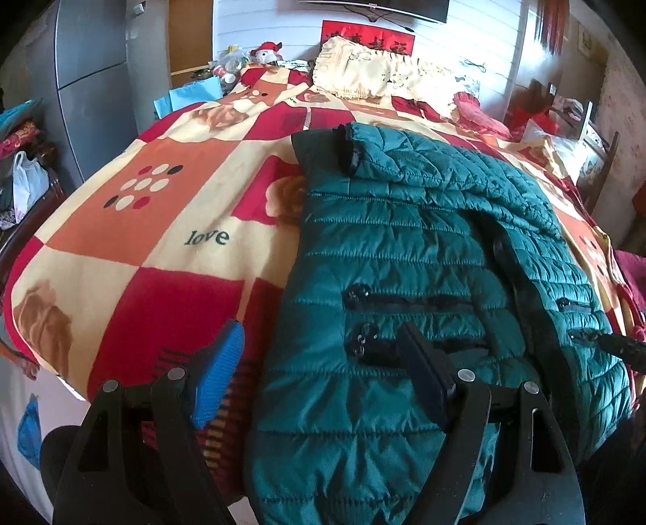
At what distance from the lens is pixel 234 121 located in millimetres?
536

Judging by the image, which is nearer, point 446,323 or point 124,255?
point 446,323

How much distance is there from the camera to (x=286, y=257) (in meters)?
0.243

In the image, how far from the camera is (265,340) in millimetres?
183

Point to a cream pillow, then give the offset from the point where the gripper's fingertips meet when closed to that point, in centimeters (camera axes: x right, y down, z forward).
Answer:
(371, 69), offset (24.9, -96.0, 76.6)

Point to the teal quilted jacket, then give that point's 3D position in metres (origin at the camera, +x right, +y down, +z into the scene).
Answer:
[403, 258], at (0.076, -0.005, 0.216)

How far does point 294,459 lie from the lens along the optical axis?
0.106m

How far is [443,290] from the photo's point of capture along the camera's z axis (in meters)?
0.191

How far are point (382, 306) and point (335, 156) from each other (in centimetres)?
21.2

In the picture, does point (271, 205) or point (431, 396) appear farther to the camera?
point (271, 205)

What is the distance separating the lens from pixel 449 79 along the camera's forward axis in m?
0.937

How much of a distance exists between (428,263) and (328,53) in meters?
1.178

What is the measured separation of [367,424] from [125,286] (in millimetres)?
253

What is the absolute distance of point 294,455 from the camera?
0.353 feet

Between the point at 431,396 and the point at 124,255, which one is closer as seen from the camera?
the point at 431,396

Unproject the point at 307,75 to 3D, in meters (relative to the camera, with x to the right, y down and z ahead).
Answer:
(-0.055, -0.842, 0.877)

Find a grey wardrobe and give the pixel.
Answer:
(92, 80)

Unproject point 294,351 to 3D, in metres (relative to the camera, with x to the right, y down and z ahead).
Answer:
(-0.016, 0.056, 0.152)

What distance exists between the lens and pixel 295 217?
0.287 meters

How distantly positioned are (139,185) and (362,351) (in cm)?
42.3
